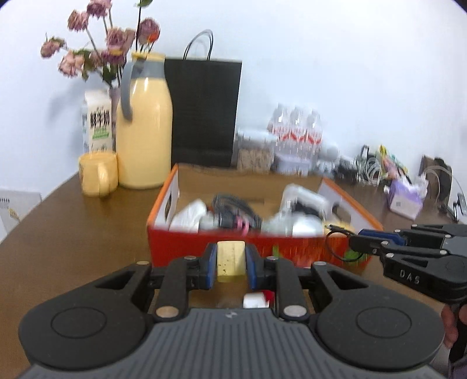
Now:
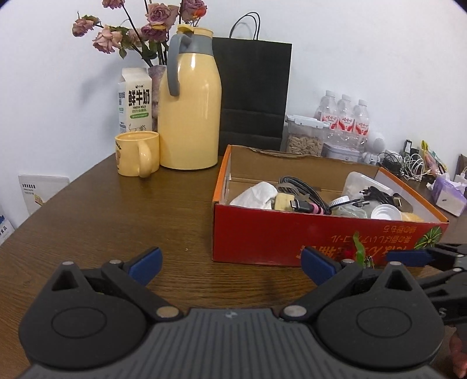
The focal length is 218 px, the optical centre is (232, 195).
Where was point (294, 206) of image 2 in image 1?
[220, 224]
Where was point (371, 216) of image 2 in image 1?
[293, 230]
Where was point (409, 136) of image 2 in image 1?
[367, 141]
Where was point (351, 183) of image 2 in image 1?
[289, 196]
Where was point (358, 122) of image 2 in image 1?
[310, 132]
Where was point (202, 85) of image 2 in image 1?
[154, 108]
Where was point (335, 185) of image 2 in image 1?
[278, 196]
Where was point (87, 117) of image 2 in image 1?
[55, 134]
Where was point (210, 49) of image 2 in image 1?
[162, 73]
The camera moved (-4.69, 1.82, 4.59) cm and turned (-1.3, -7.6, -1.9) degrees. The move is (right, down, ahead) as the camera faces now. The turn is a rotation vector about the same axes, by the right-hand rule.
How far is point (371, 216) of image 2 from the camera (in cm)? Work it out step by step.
Match in image 1: (293, 230)
Lens distortion: too large to triangulate
Estimated depth ≈ 21.6 cm
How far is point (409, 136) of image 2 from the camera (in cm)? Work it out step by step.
Match in image 1: (367, 141)
Lens distortion: too large to triangulate
Estimated depth ≈ 63.8 cm
